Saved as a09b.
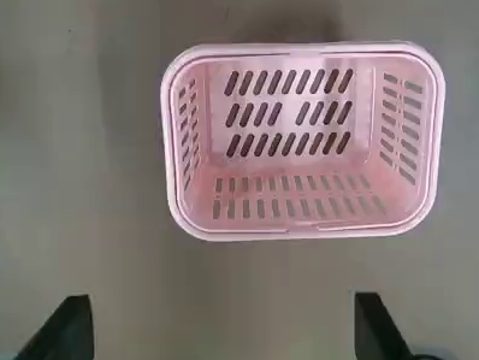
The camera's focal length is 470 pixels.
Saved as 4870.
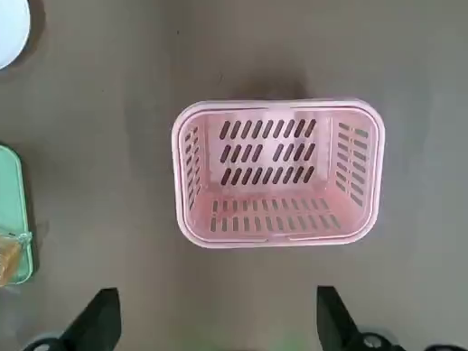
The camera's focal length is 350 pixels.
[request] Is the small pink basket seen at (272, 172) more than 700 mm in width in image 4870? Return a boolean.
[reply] False
